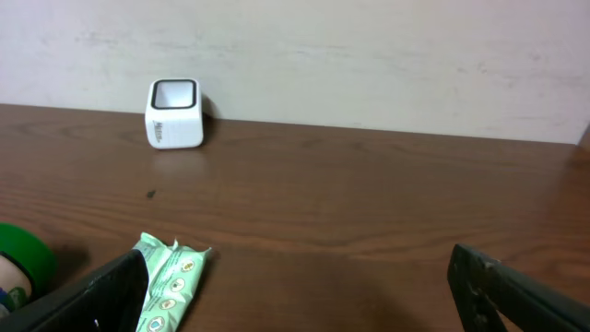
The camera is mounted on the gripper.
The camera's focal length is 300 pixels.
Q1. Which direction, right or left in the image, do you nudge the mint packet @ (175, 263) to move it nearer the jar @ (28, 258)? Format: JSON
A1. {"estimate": "left"}

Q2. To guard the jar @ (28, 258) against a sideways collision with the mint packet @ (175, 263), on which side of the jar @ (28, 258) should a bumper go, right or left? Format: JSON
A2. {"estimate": "right"}

